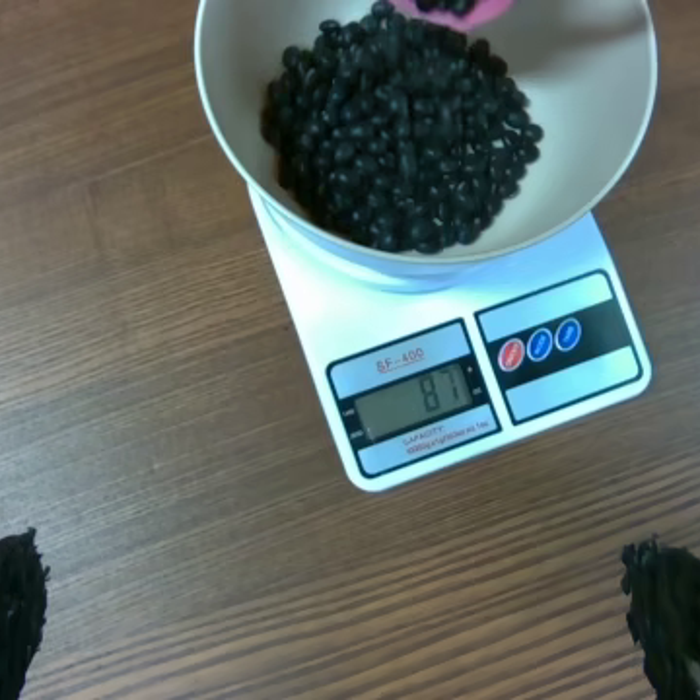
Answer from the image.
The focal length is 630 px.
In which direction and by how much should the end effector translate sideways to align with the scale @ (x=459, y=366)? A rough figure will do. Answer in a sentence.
The sideways correction needed to align the end effector with the scale is 5 centimetres to the right.

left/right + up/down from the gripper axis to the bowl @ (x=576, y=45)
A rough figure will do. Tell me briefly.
Shift 9 centimetres to the right and 7 centimetres up.

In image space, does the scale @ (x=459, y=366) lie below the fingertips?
No.

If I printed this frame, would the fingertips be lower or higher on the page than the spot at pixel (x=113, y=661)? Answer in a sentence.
The fingertips are higher in the frame.

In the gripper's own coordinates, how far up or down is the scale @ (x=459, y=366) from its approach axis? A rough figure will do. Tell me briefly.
The gripper should go 6 centimetres down.

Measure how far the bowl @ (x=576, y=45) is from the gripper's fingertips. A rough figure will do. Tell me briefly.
The bowl @ (x=576, y=45) sits 25 centimetres from the gripper's fingertips.

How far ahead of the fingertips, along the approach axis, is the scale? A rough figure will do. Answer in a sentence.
The forward offset of the scale from the gripper's fingertips along the approach axis is 19 centimetres.

